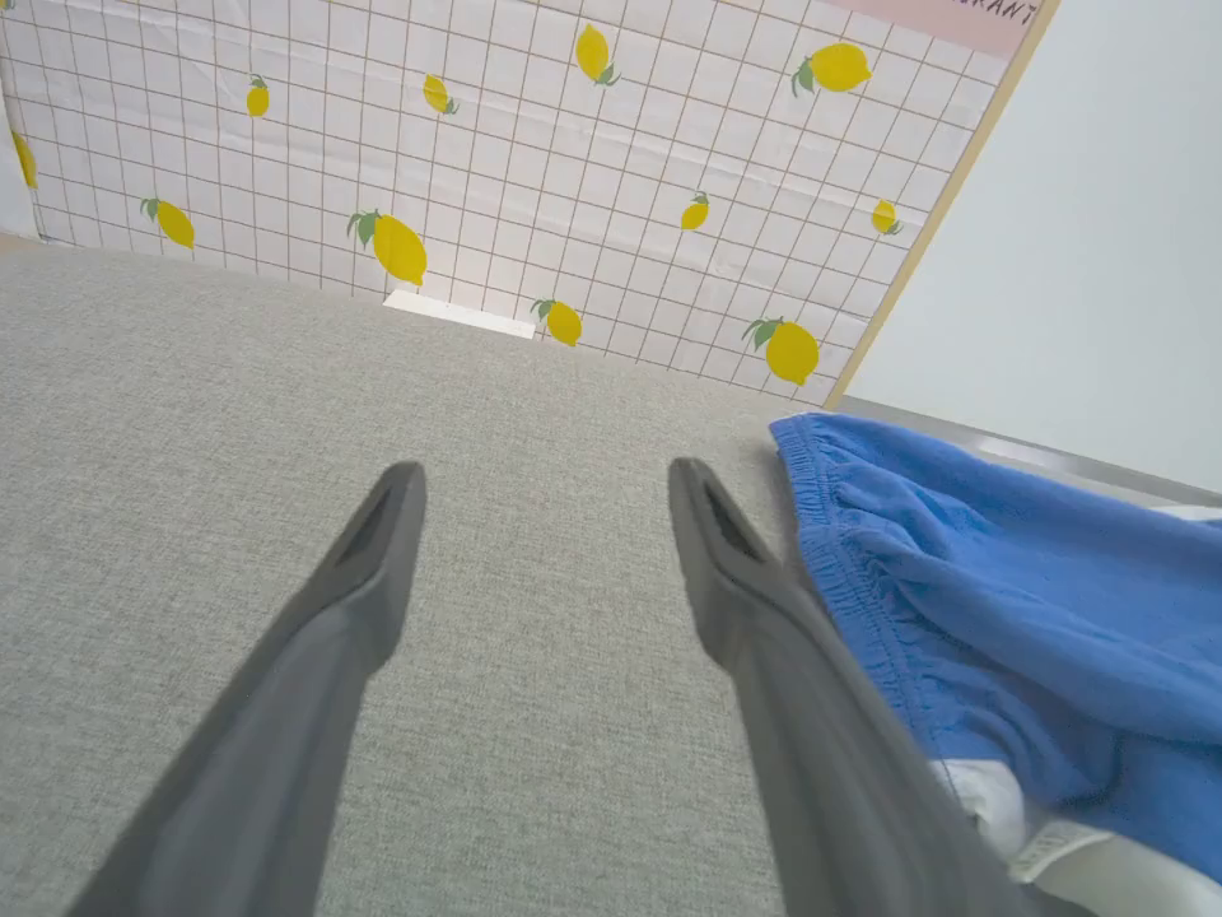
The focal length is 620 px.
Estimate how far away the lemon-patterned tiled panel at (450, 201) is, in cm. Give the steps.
Actual size: about 126.8 cm
Edge pixels: (35, 201), (950, 201)
Size in the image = 950 - 35 = 915 px
Distance from the camera = focal length * actual size / size in the image = 620 * 126.8 / 915 = 85.9 cm
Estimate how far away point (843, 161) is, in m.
0.749
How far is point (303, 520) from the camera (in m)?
0.228
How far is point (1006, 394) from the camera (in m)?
1.076
